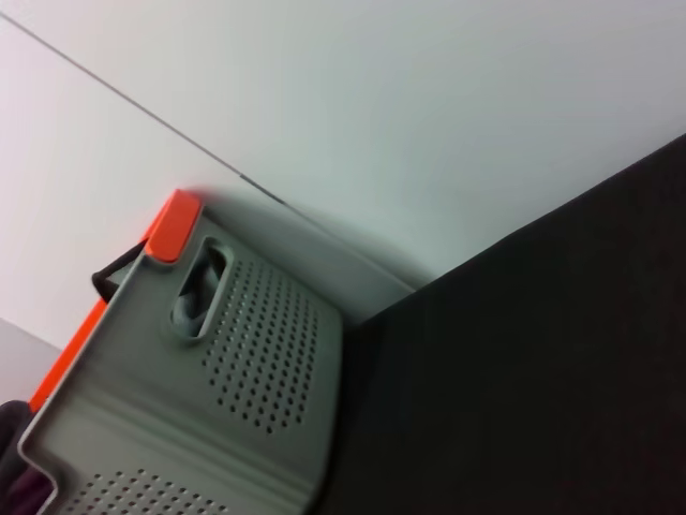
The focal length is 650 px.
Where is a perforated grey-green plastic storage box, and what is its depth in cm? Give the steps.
Location: (165, 421)
Edges: (88, 337), (318, 484)
Apparent span = √((318 - 88)² + (484 - 337)²) = 273 px
True span ≈ 18.4 cm
Depth = focal length × true span / apparent span = 650 × 18.4 / 273 = 43.8 cm
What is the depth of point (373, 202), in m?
0.515
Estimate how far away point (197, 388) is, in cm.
43.1
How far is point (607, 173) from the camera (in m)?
0.447
